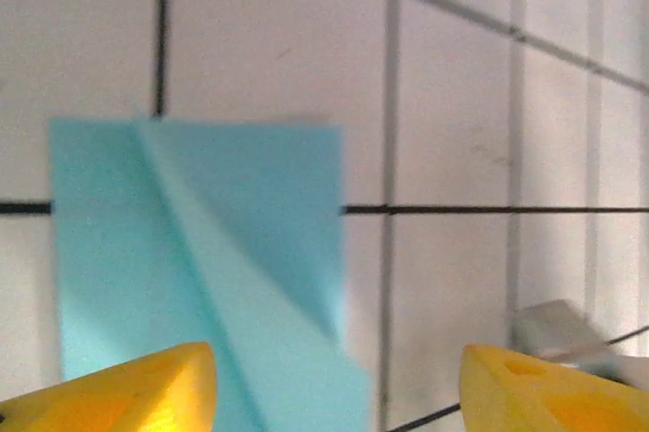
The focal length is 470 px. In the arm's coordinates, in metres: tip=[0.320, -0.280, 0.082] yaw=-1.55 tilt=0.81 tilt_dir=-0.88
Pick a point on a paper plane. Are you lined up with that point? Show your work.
Paper plane: at (191, 242)
Spot straight below the gripper: (189, 302)
Offset right in the picture ≈ 0.000 m
Offset up in the picture ≈ 0.020 m
Picture right, in the arm's axes = (cos(yaw), sin(yaw)) = (cos(-1.55), sin(-1.55)) = (0.021, -1.000)
Picture up, in the arm's axes = (-sin(yaw), cos(yaw)) = (1.000, 0.021)
Move = offset right × picture right + offset up × picture up = 0.000 × (0.021, -1.000) + 0.020 × (1.000, 0.021) = (0.020, 0.000) m
Goal = tip + move = (0.320, -0.280) + (0.020, 0.000) = (0.340, -0.280) m
Distance to move = √(0.020² + 0.000²) = 0.02000 m
Lined up (within 0.02 m)? 0.02000 ≥ 0.02, so no
